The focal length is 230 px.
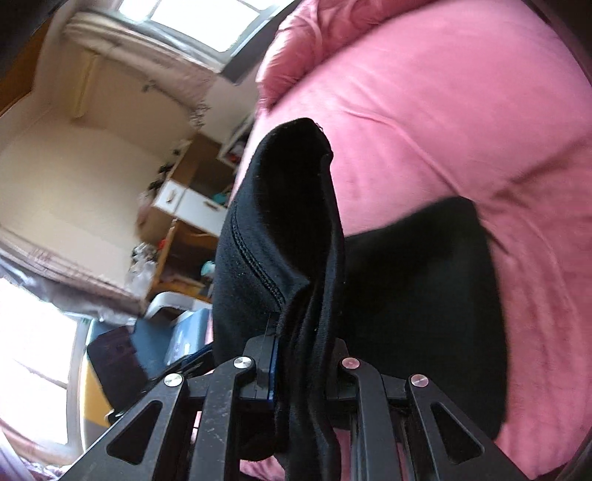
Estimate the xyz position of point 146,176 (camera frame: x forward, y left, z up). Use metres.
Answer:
(1.774, 1.417, 0.781)

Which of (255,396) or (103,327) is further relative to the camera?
(103,327)

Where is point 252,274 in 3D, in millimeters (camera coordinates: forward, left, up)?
(109, 19, -8)

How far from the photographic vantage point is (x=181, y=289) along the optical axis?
119.6 cm

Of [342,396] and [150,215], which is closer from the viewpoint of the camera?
[342,396]

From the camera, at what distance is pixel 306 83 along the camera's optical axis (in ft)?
2.158

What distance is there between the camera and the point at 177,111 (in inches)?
60.04

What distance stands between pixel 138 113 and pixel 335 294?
2.423 metres

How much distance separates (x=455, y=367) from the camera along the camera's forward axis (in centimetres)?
9.2

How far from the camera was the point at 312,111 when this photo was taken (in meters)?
0.482

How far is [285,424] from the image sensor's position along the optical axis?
0.074 meters

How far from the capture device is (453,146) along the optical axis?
17.0 cm

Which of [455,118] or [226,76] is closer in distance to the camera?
[455,118]

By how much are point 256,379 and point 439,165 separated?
0.232 m

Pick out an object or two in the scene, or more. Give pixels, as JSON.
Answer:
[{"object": "bedspread", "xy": [463, 111]}]

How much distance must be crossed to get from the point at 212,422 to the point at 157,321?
1.477 m

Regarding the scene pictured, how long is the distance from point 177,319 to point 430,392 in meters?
1.429

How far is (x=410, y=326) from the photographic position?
122 mm
